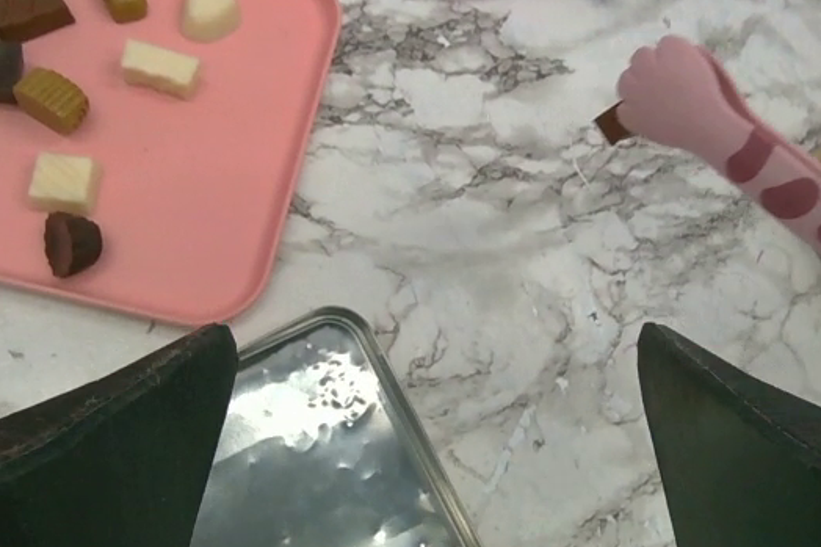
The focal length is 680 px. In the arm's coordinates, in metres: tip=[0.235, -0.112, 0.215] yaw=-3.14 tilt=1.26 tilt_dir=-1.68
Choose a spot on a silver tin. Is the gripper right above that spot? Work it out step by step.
Silver tin: pixel (334, 535)
Going straight down, the gripper lands at: (310, 432)
Offset right in the picture ~ 0.015 m
Offset up in the picture ~ -0.046 m
Picture right, in the arm's axes = (cos(yaw), sin(yaw)) = (cos(-3.14), sin(-3.14)) = (-1.000, -0.002)
Picture up, in the arm's axes = (-sin(yaw), cos(yaw)) = (0.002, -1.000)
Move = offset right * picture right + offset up * picture up = 0.015 * (-1.000, -0.002) + (-0.046) * (0.002, -1.000) = (-0.015, 0.046) m
Goal = tip + move = (0.235, -0.112) + (-0.015, 0.046) = (0.220, -0.066) m
Distance to move = sqrt((-0.015)**2 + 0.046**2) = 0.048 m
Lined up (within 0.02 m)? 0.048 >= 0.02, so no
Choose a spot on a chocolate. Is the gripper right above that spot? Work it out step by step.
Chocolate: pixel (28, 13)
Going straight down, the gripper lands at: (310, 432)
Offset right in the picture ~ -0.153 m
Offset up in the picture ~ 0.190 m
Picture right, in the arm's axes = (cos(yaw), sin(yaw)) = (cos(-3.14), sin(-3.14)) = (-1.000, -0.002)
Picture up, in the arm's axes = (-sin(yaw), cos(yaw)) = (0.002, -1.000)
Move = offset right * picture right + offset up * picture up = -0.153 * (-1.000, -0.002) + 0.190 * (0.002, -1.000) = (0.153, -0.190) m
Goal = tip + move = (0.235, -0.112) + (0.153, -0.190) = (0.388, -0.302) m
Distance to move = sqrt(0.153**2 + (-0.190)**2) = 0.244 m
Lined up (within 0.02 m)? 0.244 >= 0.02, so no
